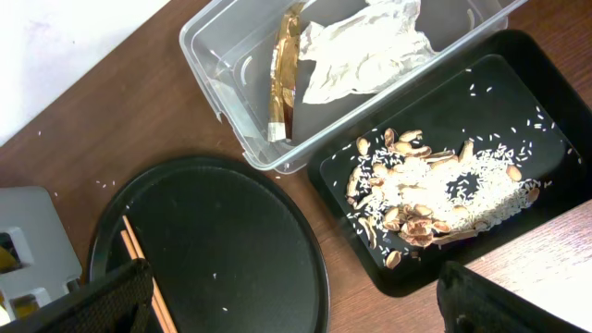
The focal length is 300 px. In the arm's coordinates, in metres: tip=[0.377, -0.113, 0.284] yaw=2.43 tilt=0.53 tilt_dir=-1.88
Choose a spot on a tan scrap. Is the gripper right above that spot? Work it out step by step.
Tan scrap: pixel (285, 78)
Where the gripper would land: (347, 206)
Gap right in the image ≈ -0.074 m
Gap up in the image ≈ 0.161 m
Image right, in the arm's axes = (cos(yaw), sin(yaw)) = (cos(2.43), sin(2.43)) = (-0.757, 0.653)
Image up, in the arm's axes = (-sin(yaw), cos(yaw)) = (-0.653, -0.757)
Move = gap right · image right + gap up · image up = -0.074 · (-0.757, 0.653) + 0.161 · (-0.653, -0.757) = (-0.049, -0.170) m
Goal = tip + move = (0.377, -0.113) + (-0.049, -0.170) = (0.328, -0.283) m
Length of the move = √((-0.049)² + (-0.170)²) = 0.177 m
Lined up (within 0.02 m)? 0.177 ≥ 0.02, so no
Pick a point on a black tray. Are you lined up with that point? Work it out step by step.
Black tray: pixel (555, 111)
Where the gripper would land: (347, 206)
Gap right in the image ≈ 0.225 m
Gap up in the image ≈ 0.108 m
Image right, in the arm's axes = (cos(yaw), sin(yaw)) = (cos(2.43), sin(2.43)) = (-0.757, 0.653)
Image up, in the arm's axes = (-sin(yaw), cos(yaw)) = (-0.653, -0.757)
Move = gap right · image right + gap up · image up = 0.225 · (-0.757, 0.653) + 0.108 · (-0.653, -0.757) = (-0.241, 0.065) m
Goal = tip + move = (0.377, -0.113) + (-0.241, 0.065) = (0.136, -0.048) m
Length of the move = √((-0.241)² + 0.065²) = 0.250 m
Lined up (within 0.02 m)? 0.250 ≥ 0.02, so no
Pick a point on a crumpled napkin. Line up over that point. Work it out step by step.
Crumpled napkin: pixel (361, 46)
Where the gripper would land: (347, 206)
Gap right in the image ≈ 0.019 m
Gap up in the image ≈ 0.194 m
Image right, in the arm's axes = (cos(yaw), sin(yaw)) = (cos(2.43), sin(2.43)) = (-0.757, 0.653)
Image up, in the arm's axes = (-sin(yaw), cos(yaw)) = (-0.653, -0.757)
Move = gap right · image right + gap up · image up = 0.019 · (-0.757, 0.653) + 0.194 · (-0.653, -0.757) = (-0.141, -0.134) m
Goal = tip + move = (0.377, -0.113) + (-0.141, -0.134) = (0.236, -0.247) m
Length of the move = √((-0.141)² + (-0.134)²) = 0.195 m
Lined up to begin with (within 0.02 m)? 0.195 ≥ 0.02, so no
